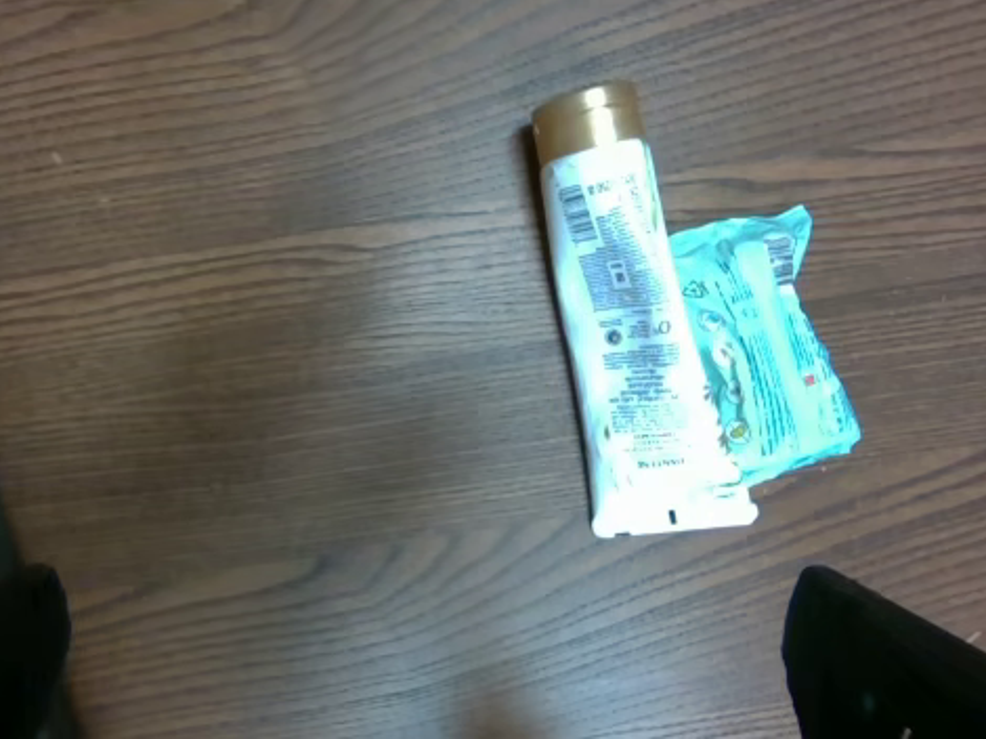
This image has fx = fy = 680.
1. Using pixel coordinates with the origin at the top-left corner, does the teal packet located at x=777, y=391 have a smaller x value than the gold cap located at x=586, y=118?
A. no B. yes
A.
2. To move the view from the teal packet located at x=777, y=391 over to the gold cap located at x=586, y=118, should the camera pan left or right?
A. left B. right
A.
